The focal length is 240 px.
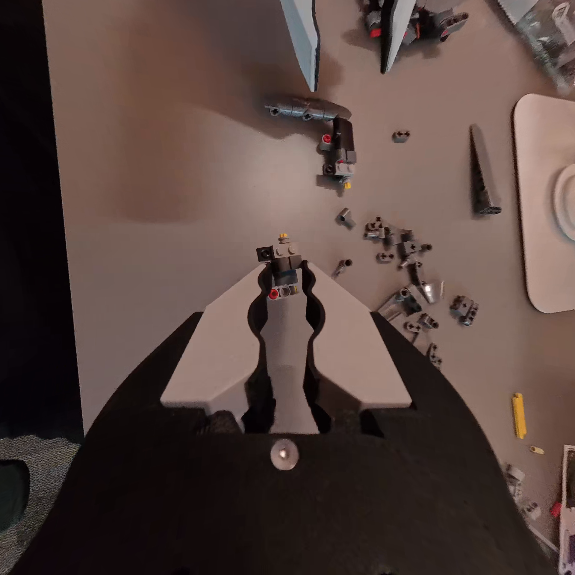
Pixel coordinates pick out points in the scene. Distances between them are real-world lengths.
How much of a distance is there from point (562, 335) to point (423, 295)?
19.0cm

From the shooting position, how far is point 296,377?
7.12 inches

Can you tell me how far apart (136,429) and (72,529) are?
0.02 m

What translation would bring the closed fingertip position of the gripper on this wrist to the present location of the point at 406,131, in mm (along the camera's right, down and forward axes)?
(101, -119, 54)

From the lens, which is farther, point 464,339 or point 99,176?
point 464,339

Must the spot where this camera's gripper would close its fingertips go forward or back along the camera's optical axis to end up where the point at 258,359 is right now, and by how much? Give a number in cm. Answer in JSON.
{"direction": "back", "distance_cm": 7.8}

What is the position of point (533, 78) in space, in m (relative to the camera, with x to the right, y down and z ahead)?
(0.261, -0.221, 0.255)

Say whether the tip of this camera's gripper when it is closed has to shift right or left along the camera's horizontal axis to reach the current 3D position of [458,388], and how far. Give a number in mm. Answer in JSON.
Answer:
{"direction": "right", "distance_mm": 156}

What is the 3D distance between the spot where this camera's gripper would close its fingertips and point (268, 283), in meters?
0.03

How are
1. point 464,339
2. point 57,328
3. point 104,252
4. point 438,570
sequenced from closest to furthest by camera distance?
1. point 438,570
2. point 104,252
3. point 57,328
4. point 464,339

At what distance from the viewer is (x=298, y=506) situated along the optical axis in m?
0.04

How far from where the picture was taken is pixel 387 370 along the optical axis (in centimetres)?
7.2

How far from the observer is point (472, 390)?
225mm

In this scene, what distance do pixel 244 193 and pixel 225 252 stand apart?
4.5 cm

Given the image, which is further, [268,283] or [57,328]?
[57,328]

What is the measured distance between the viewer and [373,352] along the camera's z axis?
78 mm

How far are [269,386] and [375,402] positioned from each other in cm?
12.2

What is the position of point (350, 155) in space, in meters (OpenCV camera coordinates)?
(0.046, -0.098, 0.178)

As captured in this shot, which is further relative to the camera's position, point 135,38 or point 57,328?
point 57,328

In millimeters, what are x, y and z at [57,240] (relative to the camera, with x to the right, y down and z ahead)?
(-178, -36, 186)

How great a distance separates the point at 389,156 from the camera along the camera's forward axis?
0.21 m

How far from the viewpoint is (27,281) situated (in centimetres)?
17.1

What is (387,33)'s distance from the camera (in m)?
0.14

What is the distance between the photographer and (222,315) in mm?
91

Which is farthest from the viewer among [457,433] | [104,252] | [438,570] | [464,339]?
[464,339]

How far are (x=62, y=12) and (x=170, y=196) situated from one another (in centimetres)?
12.2

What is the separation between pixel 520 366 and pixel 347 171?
26.0 centimetres
